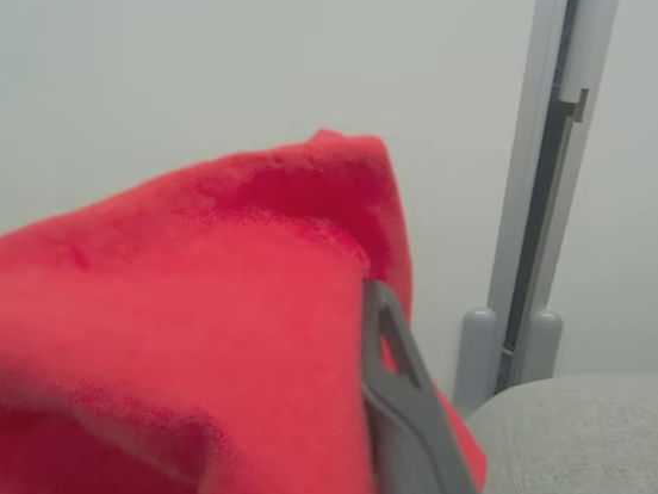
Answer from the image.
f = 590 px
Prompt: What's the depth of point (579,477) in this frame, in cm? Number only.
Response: 31.6

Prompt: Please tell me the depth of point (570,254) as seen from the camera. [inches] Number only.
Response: 26.5

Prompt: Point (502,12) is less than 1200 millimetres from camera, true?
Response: yes

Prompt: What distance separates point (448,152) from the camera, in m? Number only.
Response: 0.625

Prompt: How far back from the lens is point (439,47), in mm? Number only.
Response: 582

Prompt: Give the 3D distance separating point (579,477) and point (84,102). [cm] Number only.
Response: 57.0

